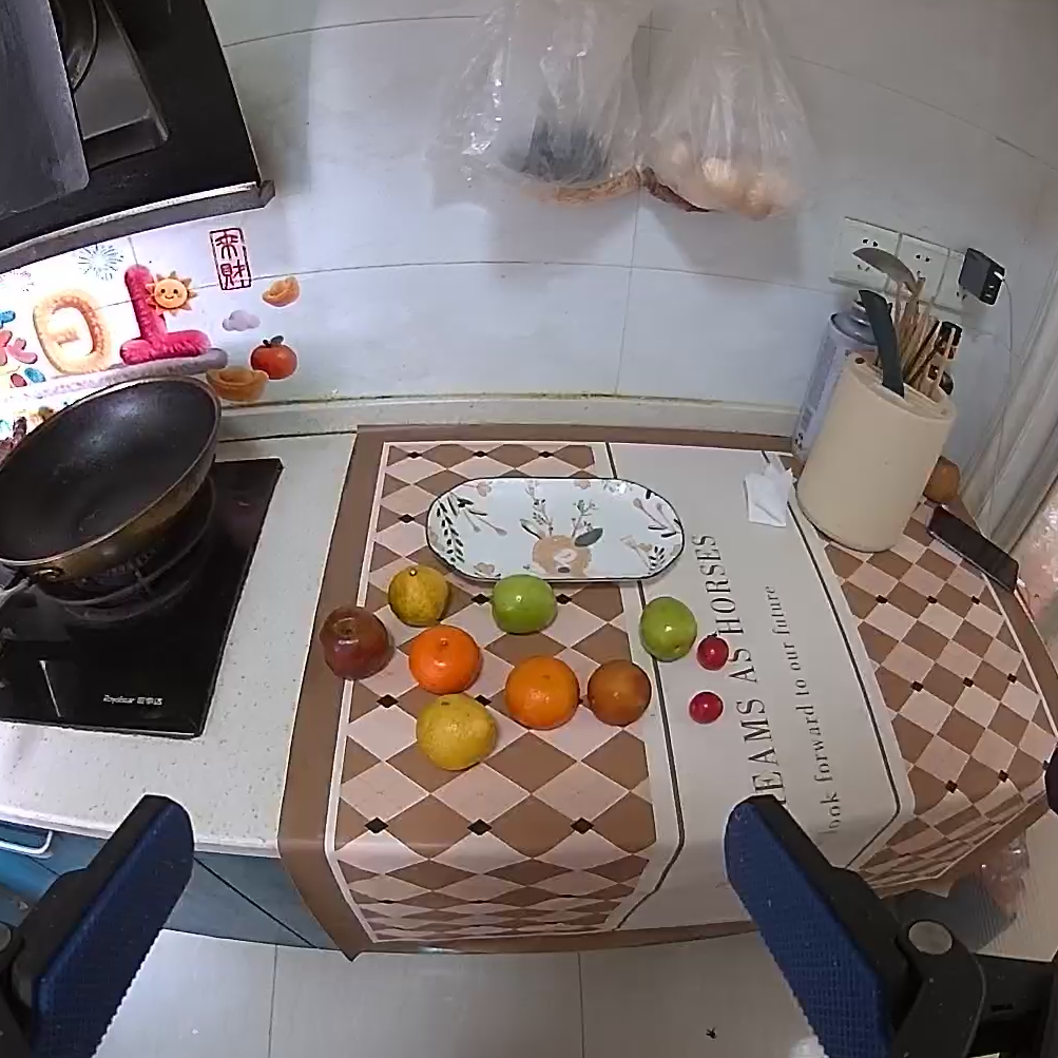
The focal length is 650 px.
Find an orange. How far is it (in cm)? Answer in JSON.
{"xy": [543, 691], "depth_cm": 53.4}
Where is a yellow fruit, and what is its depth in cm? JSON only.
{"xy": [455, 729], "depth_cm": 50.2}
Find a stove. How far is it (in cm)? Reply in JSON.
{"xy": [121, 648], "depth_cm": 62.1}
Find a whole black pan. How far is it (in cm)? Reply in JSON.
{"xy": [85, 496], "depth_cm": 68.4}
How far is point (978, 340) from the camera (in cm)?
65.5
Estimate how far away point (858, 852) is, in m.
0.535
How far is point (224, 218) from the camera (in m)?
0.611
